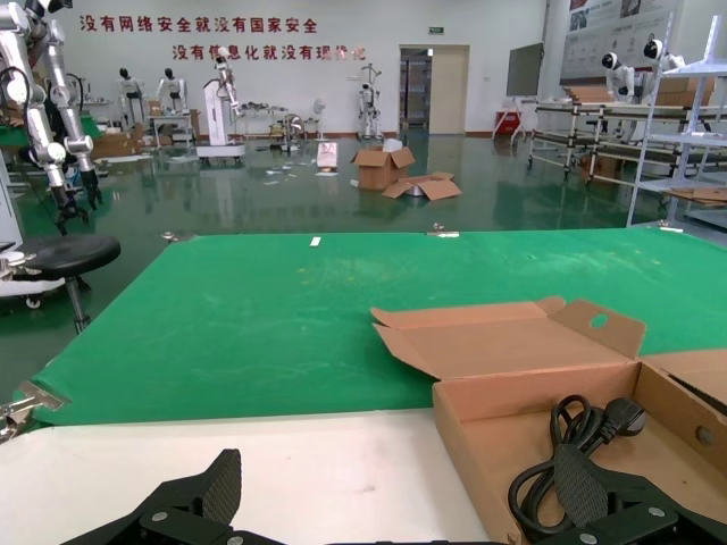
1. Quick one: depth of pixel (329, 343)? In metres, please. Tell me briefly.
Somewhere near 0.55 meters.
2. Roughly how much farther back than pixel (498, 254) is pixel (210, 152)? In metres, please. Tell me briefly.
I'd say 4.62 meters.
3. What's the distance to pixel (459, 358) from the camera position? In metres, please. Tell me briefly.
I'd say 0.50 meters.
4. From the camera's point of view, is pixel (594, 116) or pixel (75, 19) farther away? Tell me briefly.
My answer is pixel (75, 19).
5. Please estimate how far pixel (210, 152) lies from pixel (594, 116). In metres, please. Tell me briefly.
I'd say 4.34 meters.
